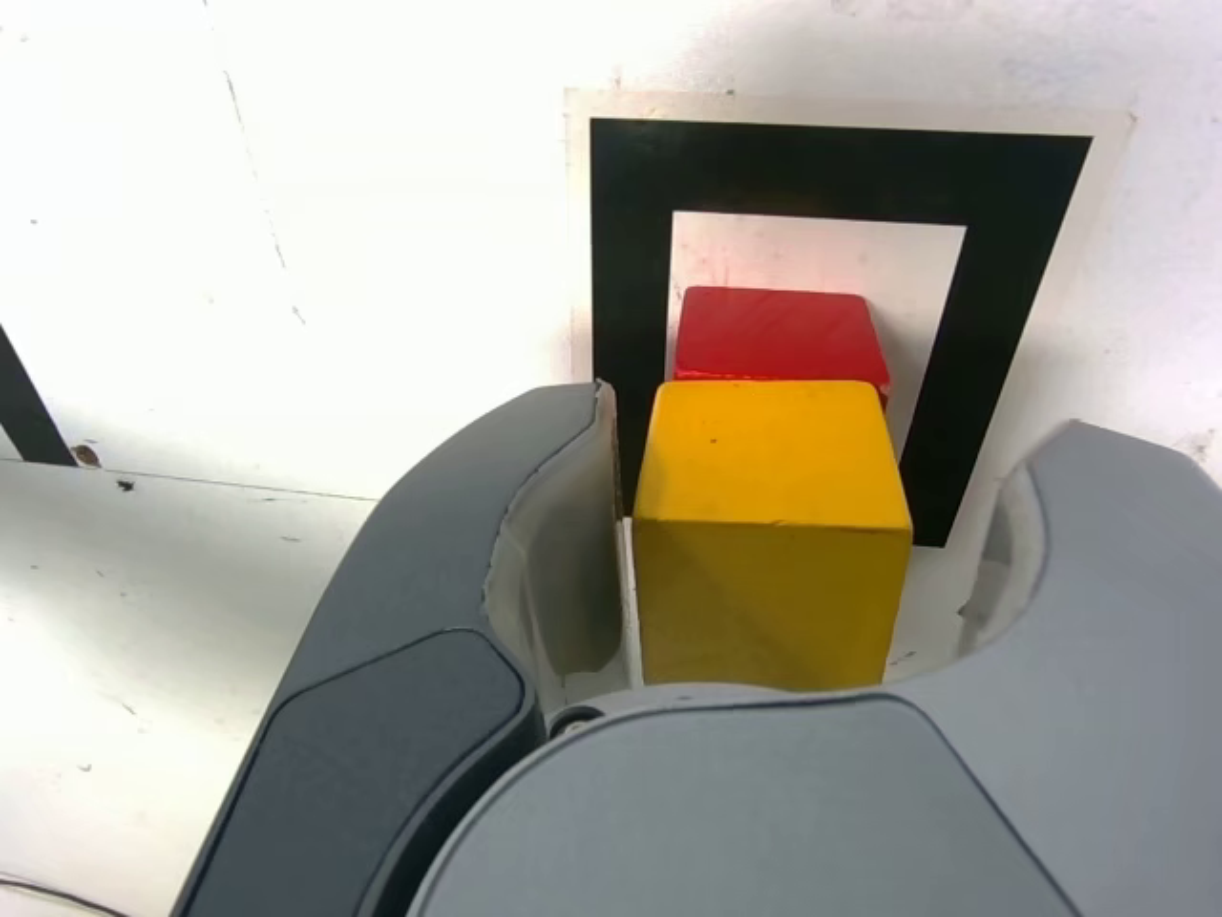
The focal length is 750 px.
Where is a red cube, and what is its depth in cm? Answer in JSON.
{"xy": [781, 342], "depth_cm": 14.9}
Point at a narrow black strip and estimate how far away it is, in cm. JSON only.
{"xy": [29, 409], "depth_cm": 22.7}
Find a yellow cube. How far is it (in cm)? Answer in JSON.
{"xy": [774, 518], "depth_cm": 11.0}
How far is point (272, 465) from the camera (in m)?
0.22
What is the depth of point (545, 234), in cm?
16.9
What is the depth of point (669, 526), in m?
0.11
